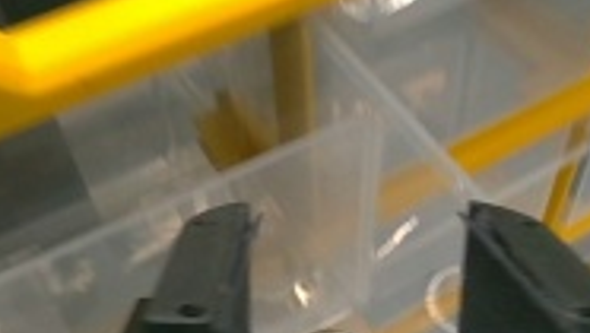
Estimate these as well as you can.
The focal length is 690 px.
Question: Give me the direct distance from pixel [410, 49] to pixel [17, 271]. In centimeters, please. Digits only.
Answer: 11.4

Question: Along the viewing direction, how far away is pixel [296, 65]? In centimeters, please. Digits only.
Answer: 16.6

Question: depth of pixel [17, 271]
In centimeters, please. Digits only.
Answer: 11.2

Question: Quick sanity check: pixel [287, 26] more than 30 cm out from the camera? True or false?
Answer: False

